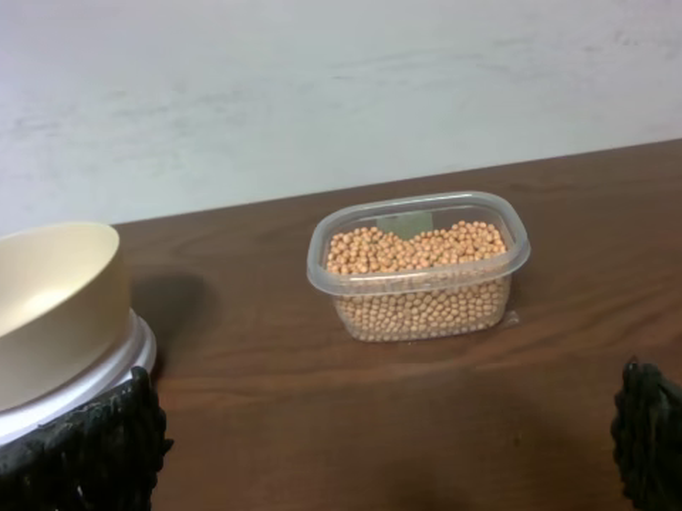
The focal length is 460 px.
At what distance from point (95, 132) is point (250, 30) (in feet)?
0.762

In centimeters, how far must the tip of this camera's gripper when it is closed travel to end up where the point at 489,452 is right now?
19.6

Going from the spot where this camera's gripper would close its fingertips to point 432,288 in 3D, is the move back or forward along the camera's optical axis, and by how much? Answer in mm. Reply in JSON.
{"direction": "forward", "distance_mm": 206}

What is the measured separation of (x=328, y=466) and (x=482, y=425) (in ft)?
0.312

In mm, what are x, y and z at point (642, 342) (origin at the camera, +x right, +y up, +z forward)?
(207, -60, 297)

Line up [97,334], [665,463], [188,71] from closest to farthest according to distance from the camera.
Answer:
1. [665,463]
2. [97,334]
3. [188,71]

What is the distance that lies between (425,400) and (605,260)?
0.214 m

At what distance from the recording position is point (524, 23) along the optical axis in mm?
510

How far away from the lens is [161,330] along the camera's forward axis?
43.4 centimetres

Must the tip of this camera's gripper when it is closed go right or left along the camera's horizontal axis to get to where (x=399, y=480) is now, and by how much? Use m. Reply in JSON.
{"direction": "right", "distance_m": 0.025}

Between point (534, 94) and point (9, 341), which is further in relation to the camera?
point (534, 94)

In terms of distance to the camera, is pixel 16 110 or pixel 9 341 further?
pixel 16 110

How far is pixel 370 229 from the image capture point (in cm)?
38.3

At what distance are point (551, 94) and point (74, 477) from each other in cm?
61.2

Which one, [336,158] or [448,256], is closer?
[448,256]

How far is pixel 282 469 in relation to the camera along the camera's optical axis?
0.920 ft

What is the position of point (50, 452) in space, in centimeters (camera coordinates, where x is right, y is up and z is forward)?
(-4.2, -2.9, 7.1)

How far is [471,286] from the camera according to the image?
300mm

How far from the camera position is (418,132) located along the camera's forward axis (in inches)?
22.73

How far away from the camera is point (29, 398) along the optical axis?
29.6 cm

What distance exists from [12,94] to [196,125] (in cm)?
20.9

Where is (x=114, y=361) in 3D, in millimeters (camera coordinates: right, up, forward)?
(-159, -75, 340)

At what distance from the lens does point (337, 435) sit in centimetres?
29.2

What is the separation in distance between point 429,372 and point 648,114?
48.8cm

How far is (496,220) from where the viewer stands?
0.353 m

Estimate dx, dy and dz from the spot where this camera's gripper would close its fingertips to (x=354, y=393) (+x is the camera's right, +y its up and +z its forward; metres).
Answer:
(0.002, -0.061, 0.222)

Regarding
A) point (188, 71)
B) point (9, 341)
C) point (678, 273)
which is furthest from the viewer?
point (188, 71)
